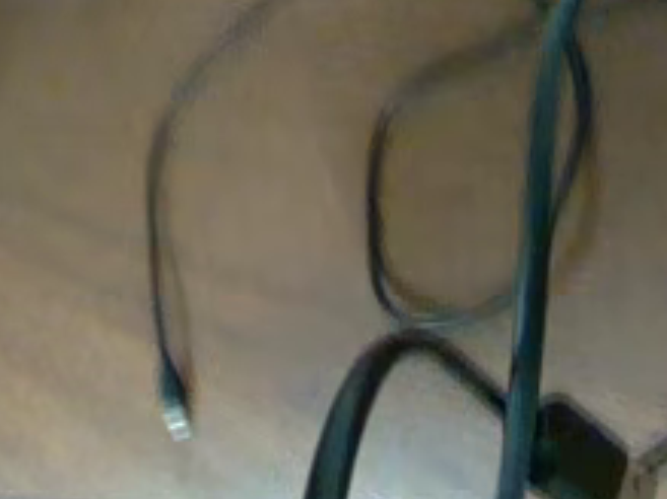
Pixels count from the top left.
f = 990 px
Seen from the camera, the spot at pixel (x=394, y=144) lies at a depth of 34cm.
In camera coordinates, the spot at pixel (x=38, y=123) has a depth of 54cm.
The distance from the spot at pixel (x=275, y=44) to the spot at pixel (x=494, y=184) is 13cm.
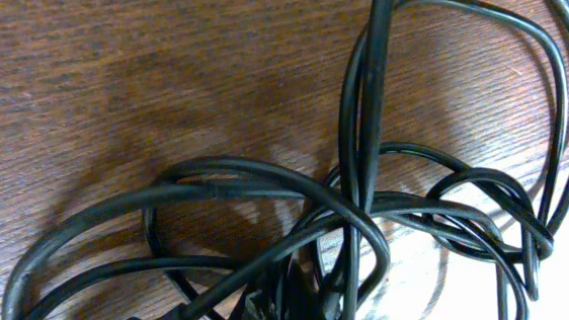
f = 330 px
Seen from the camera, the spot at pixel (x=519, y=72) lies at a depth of 12cm.
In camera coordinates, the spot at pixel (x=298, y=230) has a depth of 9cm.
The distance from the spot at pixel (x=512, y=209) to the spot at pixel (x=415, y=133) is 4cm.
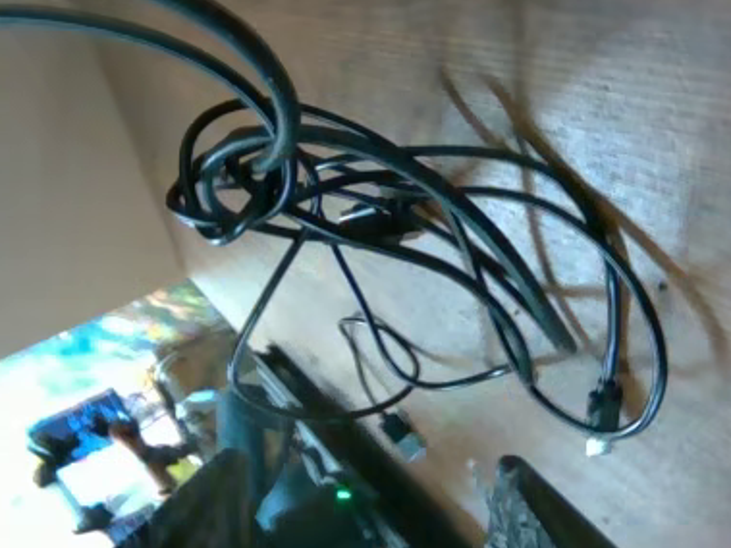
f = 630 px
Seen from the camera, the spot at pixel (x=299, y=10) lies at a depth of 27cm.
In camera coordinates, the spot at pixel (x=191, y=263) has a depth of 83cm.
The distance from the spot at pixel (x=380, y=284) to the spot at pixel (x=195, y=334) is 245cm.
